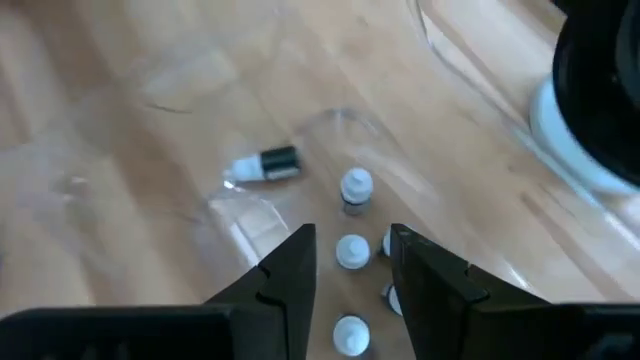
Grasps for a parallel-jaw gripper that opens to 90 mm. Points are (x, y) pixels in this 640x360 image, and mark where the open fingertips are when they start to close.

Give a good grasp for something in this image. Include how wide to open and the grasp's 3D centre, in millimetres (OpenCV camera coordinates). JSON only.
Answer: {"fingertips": [[261, 145], [270, 200]], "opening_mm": 41, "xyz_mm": [-41, -6, 220]}

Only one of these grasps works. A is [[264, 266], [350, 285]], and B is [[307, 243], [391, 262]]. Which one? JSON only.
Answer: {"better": "B", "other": "slips"}

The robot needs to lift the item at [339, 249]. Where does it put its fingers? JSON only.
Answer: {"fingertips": [[321, 239], [378, 274]]}

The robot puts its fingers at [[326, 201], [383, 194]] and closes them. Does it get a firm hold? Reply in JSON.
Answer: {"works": true}

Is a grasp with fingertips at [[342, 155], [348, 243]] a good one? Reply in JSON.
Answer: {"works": false, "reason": "blocked"}

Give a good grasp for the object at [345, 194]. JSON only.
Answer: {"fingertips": [[324, 188], [384, 205]]}

